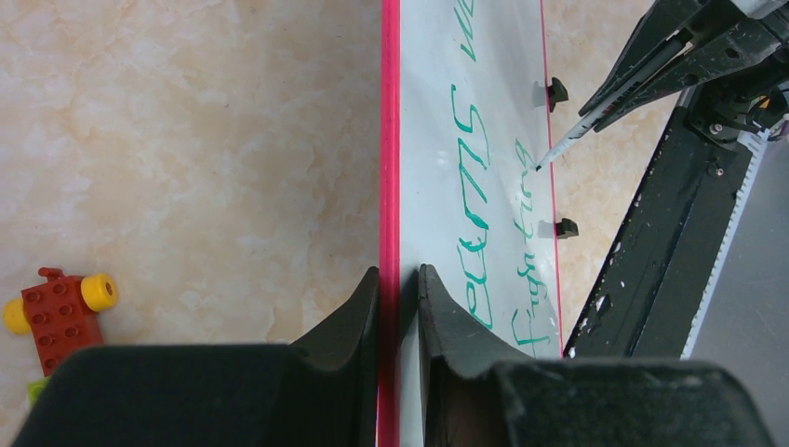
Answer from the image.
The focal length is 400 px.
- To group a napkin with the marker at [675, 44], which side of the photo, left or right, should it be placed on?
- right
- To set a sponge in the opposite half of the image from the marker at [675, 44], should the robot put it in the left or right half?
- left
